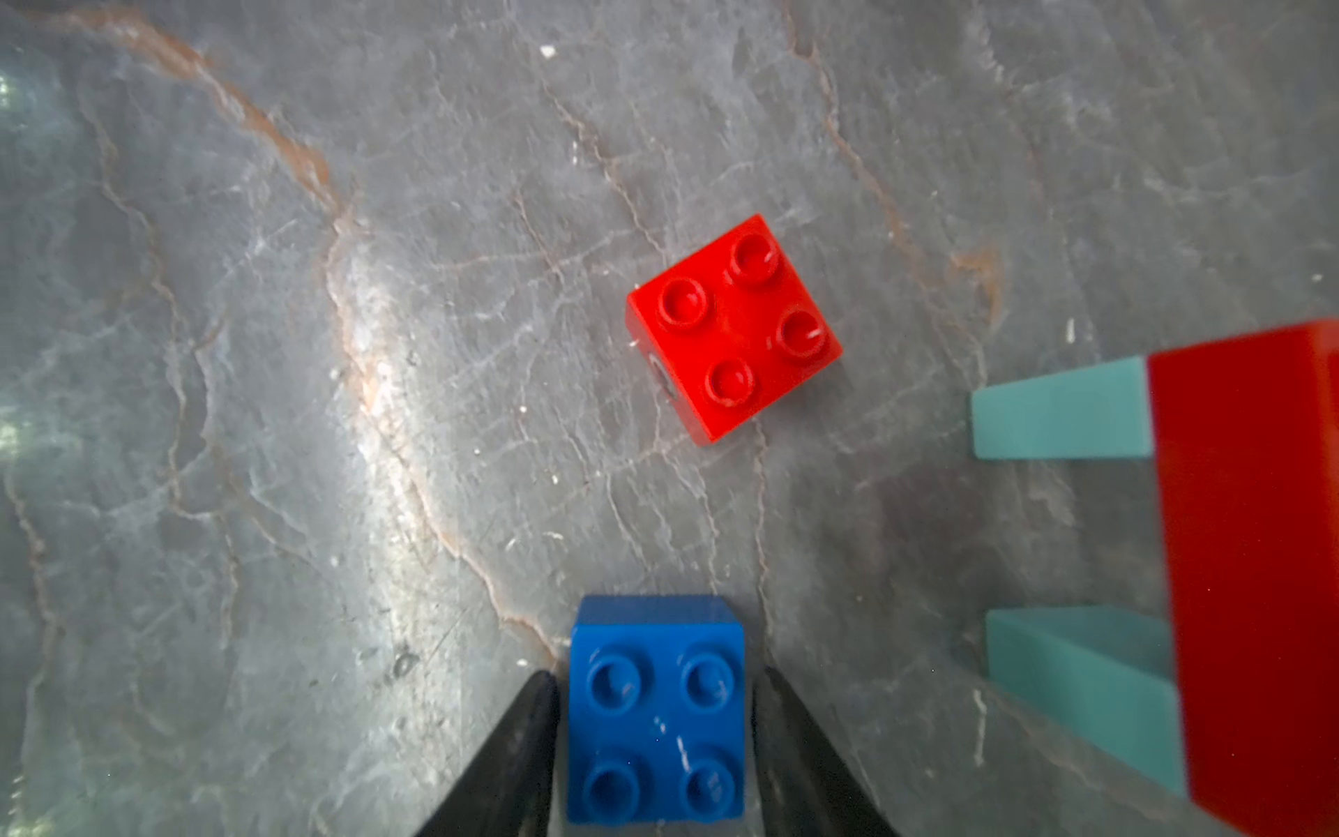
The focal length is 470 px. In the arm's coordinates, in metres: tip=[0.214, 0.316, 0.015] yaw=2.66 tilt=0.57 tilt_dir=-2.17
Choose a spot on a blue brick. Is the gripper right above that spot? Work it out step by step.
Blue brick: at (657, 649)
Going straight down, the gripper lands at: (659, 683)
Offset right in the picture ≈ -0.002 m
Offset up in the picture ≈ 0.010 m
Picture right, in the arm's axes = (cos(yaw), sin(yaw)) = (cos(2.66), sin(2.66)) = (-0.886, 0.463)
Picture up, in the arm's axes = (-sin(yaw), cos(yaw)) = (-0.463, -0.886)
Move = offset right × picture right + offset up × picture up = -0.002 × (-0.886, 0.463) + 0.010 × (-0.463, -0.886) = (-0.003, -0.010) m
Target = tip + move = (0.214, 0.316) + (-0.003, -0.010) = (0.211, 0.306) m
Distance to move = √((-0.003)² + (-0.010)²) = 0.010 m
Lined up (within 0.02 m)? 0.010 < 0.02, so yes
